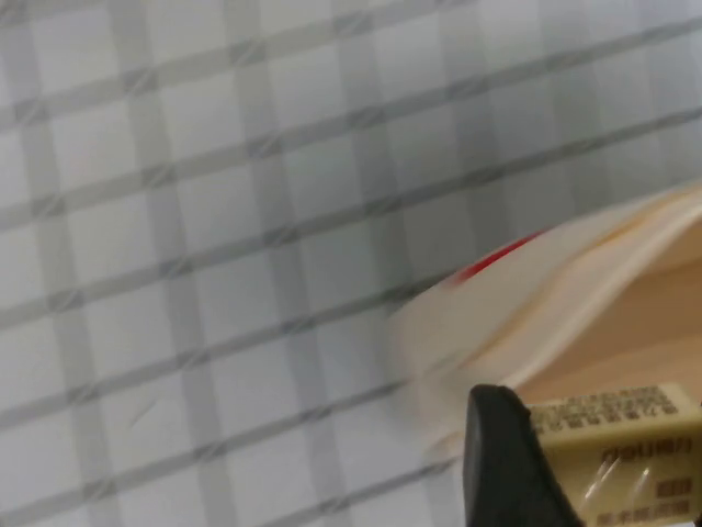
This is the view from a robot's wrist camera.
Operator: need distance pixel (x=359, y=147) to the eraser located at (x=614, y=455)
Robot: Somewhere around 22.5 cm.
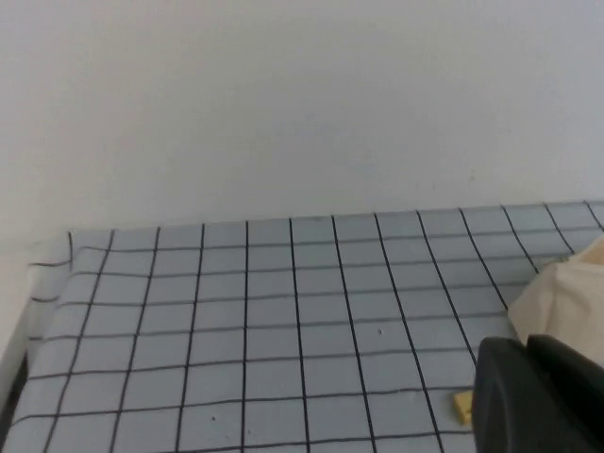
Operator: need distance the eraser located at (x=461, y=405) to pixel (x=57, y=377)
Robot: Somewhere around 33.3 cm.
